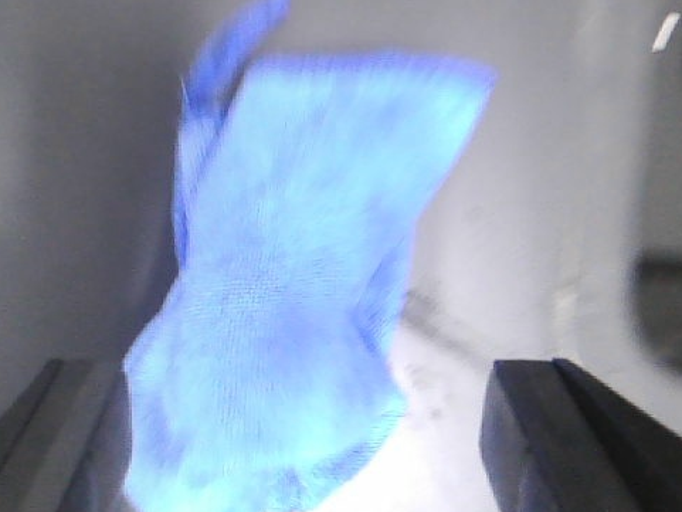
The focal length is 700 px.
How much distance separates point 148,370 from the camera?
202 millimetres

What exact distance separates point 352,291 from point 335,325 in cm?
1.1

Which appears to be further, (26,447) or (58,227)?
(58,227)

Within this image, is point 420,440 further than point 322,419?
Yes

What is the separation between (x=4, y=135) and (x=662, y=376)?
218 millimetres

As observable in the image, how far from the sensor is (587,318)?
23.2 cm

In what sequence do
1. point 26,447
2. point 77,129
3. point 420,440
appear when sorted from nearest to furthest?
point 26,447, point 77,129, point 420,440

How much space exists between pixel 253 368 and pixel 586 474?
128mm

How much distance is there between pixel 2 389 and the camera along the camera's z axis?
0.208 m

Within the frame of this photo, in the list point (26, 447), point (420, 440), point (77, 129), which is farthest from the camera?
point (420, 440)

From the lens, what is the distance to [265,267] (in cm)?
20.4

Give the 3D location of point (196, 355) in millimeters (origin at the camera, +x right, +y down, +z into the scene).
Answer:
(-41, 28, 202)

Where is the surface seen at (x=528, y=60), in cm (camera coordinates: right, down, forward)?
(5.8, -6.1, 21.8)

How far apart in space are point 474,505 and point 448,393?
38 millimetres

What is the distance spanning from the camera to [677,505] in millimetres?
76

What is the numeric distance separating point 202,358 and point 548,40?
14.2 centimetres

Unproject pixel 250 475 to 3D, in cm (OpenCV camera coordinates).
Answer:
(-2.6, 6.3, 20.6)

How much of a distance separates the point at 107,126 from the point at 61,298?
0.053 m

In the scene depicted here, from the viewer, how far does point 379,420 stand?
22.0 centimetres

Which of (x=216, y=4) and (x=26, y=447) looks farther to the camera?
(x=216, y=4)

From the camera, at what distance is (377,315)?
220 mm

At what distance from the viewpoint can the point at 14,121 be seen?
199 mm

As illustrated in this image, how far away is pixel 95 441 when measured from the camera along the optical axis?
95mm
